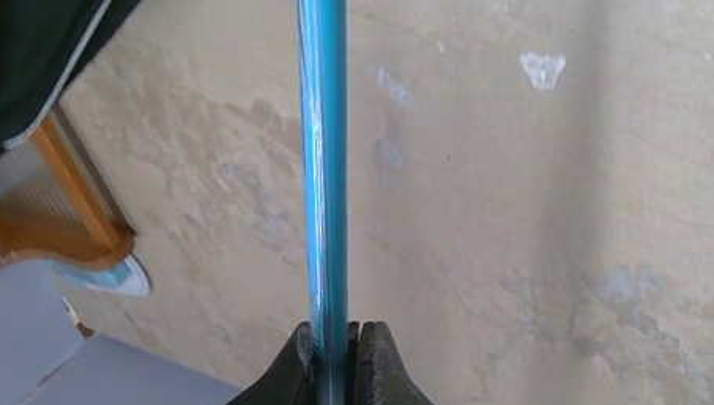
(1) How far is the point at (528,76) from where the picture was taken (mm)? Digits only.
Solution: 257
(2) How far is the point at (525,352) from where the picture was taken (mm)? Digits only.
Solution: 362
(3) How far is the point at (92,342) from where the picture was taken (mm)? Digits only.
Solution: 750
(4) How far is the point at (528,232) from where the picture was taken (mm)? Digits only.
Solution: 306
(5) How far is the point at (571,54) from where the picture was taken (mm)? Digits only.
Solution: 242
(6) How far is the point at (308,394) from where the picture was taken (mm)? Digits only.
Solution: 106
